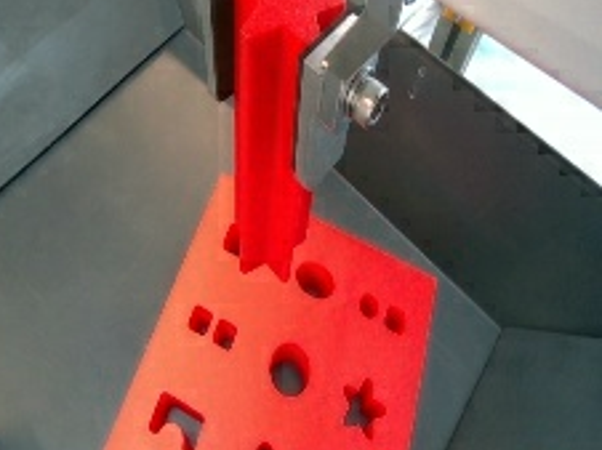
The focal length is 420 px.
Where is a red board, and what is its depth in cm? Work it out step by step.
Position in the image: (206, 424)
Edges: (157, 330), (407, 437)
Apparent size = √((407 - 157)² + (437 - 330)²) = 272 px
Actual size ≈ 22.6 cm
Distance from the camera = focal length × actual size / apparent size = 420 × 22.6 / 272 = 34.9 cm
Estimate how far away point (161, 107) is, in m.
0.538
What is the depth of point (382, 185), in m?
0.466
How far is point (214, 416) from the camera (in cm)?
34.8
